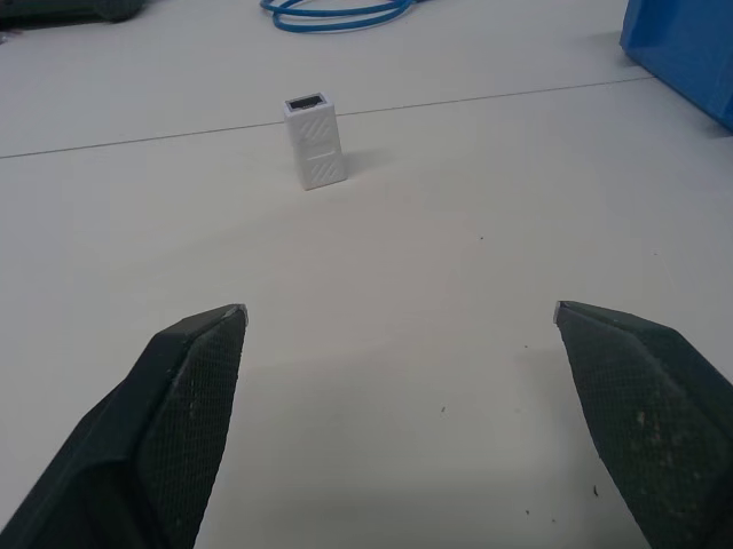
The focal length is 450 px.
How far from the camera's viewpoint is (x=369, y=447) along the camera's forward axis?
11.1cm

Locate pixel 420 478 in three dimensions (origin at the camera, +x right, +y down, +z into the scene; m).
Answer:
(0.013, 0.047, 0.106)

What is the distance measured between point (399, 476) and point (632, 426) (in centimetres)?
5.4

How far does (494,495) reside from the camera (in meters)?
0.099

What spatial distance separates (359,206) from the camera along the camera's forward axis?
19.9 cm

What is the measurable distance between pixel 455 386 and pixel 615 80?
0.231 meters

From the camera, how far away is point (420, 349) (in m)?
0.133

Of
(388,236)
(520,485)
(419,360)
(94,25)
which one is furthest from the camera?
(94,25)

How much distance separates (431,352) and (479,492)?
41 millimetres

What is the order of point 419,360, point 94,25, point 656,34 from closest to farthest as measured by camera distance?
point 419,360
point 656,34
point 94,25

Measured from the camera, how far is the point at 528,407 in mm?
113

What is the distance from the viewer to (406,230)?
0.182 meters

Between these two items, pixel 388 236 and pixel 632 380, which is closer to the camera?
pixel 632 380

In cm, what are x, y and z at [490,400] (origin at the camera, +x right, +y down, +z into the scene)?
(3.3, 3.2, 11.8)

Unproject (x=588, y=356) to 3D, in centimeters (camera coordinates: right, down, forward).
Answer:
(4.4, 1.6, 8.8)

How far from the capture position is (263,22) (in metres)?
0.403

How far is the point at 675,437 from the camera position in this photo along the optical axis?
0.063 metres

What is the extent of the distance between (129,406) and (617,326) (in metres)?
0.080

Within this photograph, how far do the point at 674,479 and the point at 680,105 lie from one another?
23.6 centimetres

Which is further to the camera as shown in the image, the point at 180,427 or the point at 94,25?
the point at 94,25

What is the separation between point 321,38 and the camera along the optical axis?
1.174 ft

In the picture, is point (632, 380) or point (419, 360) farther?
point (419, 360)
